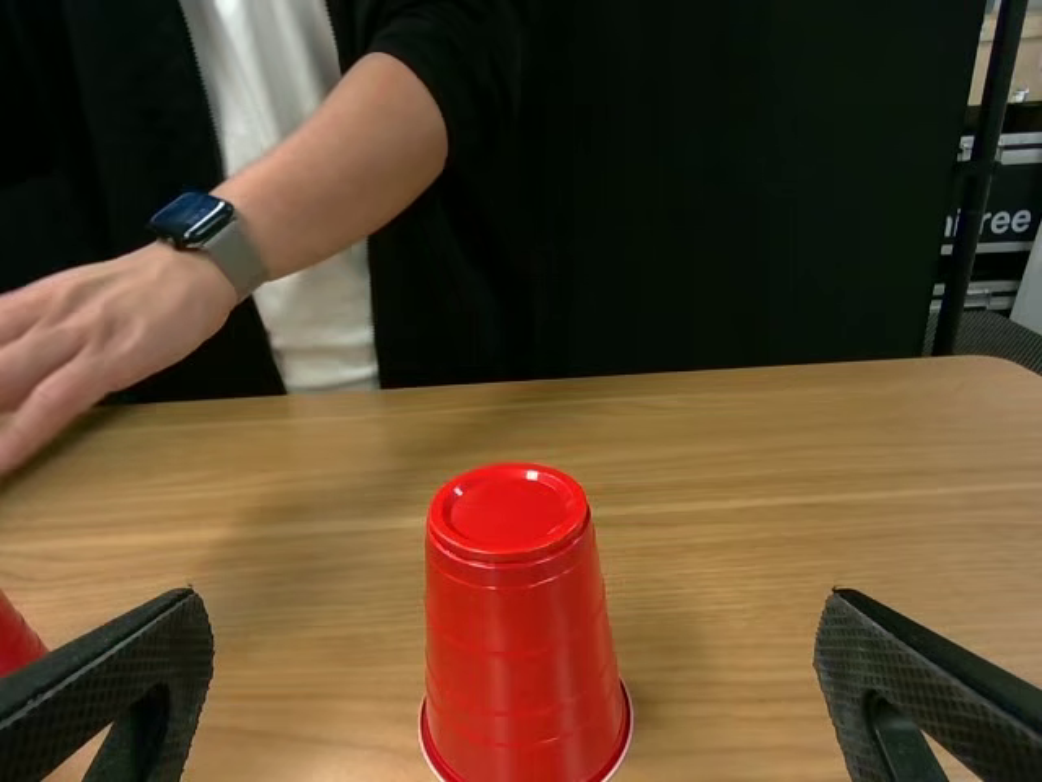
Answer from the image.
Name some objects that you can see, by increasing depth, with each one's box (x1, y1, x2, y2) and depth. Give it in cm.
1. red plastic cup: [420, 464, 632, 782], 23.0 cm
2. smartwatch: [148, 191, 267, 300], 36.3 cm

